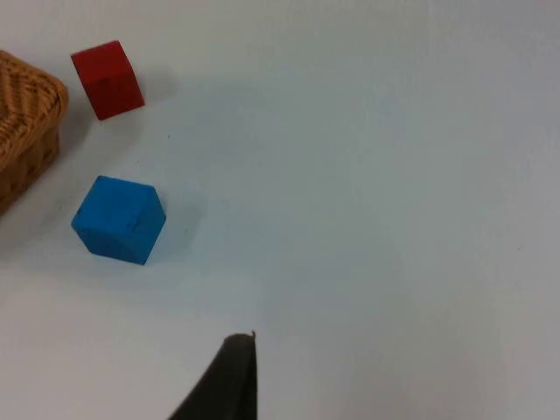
Q1. Which direction in the image, down or up, should the wicker basket seen at column 33, row 98 be moved toward the blue cube seen at column 119, row 219?
A1. down

Q2. Using the blue cube seen at column 119, row 219 as the origin, is the red cube seen at column 103, row 67 up or down along the image's vertical axis?
A2. up

Q3. Is the blue cube seen at column 119, row 219 less than 10 cm in width?
A3. yes

Q4. left or right: which way does the wicker basket seen at column 33, row 98 go to reach the blue cube seen at column 119, row 219?
A4. right

